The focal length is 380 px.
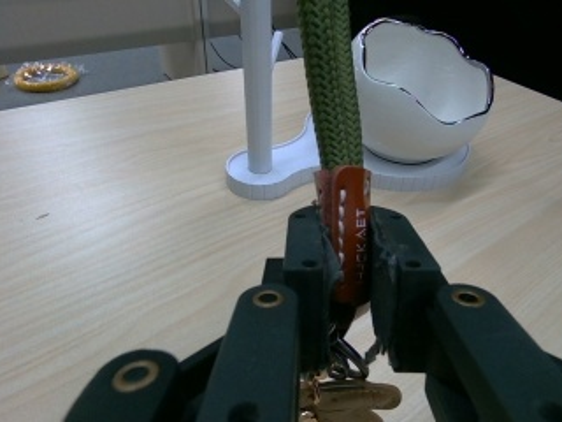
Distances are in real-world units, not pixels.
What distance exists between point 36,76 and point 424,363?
2.33m

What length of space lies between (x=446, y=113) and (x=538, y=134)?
151 millimetres

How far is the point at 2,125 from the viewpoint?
397mm

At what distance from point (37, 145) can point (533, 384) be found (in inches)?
16.63

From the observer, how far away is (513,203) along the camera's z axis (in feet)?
1.06

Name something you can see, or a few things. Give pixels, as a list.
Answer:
- rope (329,83)
- orange leather band (346,231)

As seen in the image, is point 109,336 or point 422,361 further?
point 109,336

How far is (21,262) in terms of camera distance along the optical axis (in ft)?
0.85

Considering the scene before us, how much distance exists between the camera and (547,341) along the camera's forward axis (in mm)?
217

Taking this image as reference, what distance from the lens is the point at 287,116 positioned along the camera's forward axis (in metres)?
0.43

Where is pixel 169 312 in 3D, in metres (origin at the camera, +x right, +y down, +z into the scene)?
(-0.065, 0.060, 0.232)

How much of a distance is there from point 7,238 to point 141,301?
114mm

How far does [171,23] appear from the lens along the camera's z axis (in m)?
1.57

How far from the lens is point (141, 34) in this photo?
1.53 m

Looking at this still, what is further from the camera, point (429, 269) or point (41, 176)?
point (41, 176)

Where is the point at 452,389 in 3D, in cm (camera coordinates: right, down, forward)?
(3.2, 3.3, 6.7)

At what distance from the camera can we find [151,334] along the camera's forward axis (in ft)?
0.72

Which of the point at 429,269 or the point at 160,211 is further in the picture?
the point at 160,211
